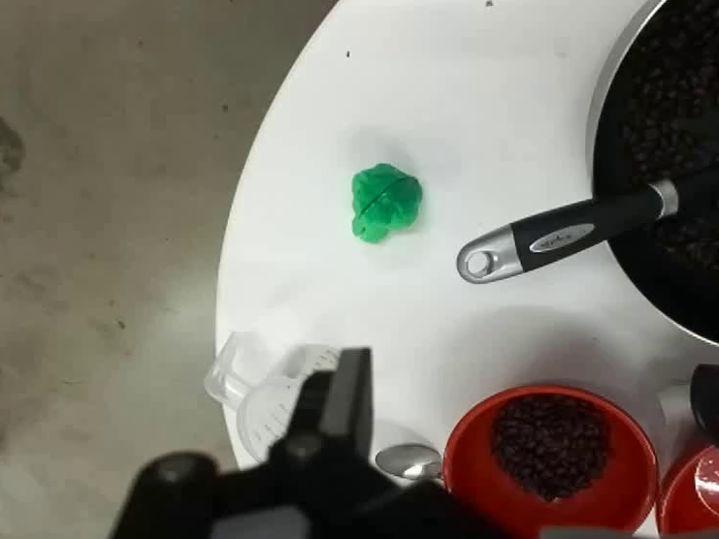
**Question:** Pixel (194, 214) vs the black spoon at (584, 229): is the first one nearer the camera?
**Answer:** No

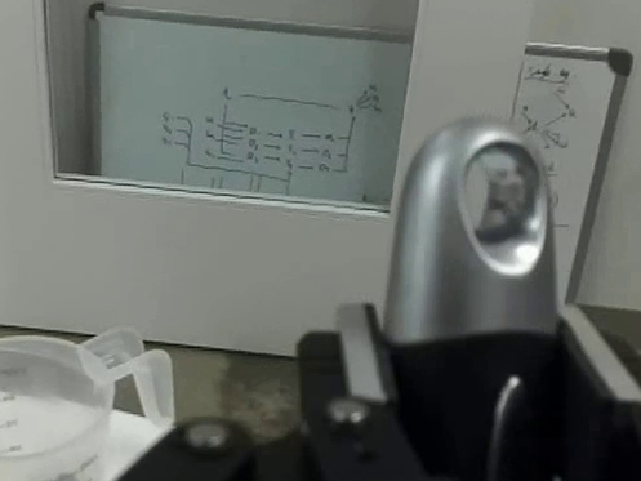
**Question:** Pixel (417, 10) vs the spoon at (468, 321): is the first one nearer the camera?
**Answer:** No

